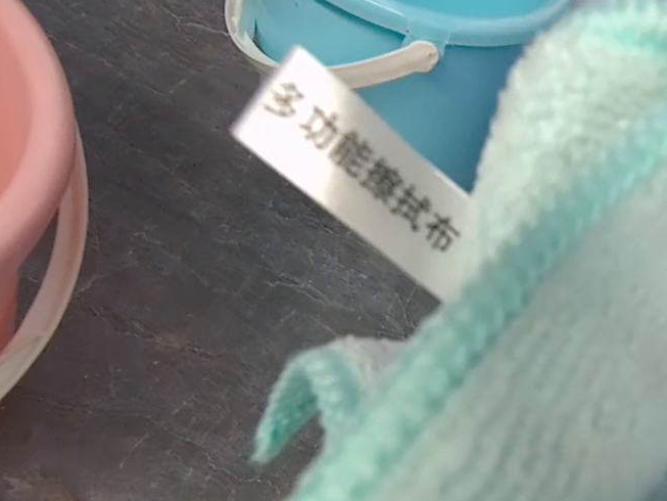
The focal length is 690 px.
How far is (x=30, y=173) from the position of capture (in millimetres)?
284

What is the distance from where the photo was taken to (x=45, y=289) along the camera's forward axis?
0.324 meters

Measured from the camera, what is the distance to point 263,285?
1.661 ft

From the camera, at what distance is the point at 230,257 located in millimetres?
520

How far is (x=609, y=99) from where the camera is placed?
0.066m

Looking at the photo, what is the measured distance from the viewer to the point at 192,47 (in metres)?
0.672

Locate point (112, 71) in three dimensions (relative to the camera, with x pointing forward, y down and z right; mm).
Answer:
(633, -124, -157)

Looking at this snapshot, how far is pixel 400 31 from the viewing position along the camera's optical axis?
37.7cm

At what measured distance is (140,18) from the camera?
685 mm

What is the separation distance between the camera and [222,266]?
513 mm
